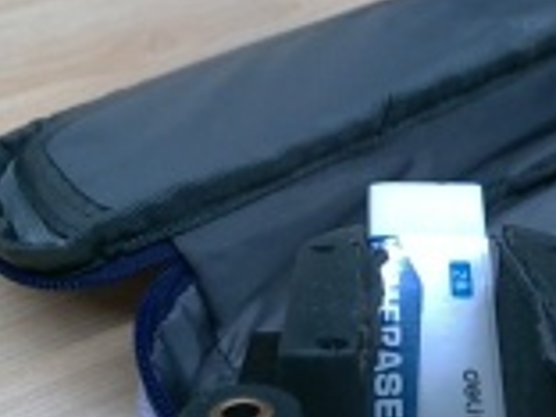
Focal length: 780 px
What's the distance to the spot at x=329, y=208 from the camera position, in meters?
0.198 m
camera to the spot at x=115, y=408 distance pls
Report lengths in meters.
0.193 m
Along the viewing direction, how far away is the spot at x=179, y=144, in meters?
0.211 m
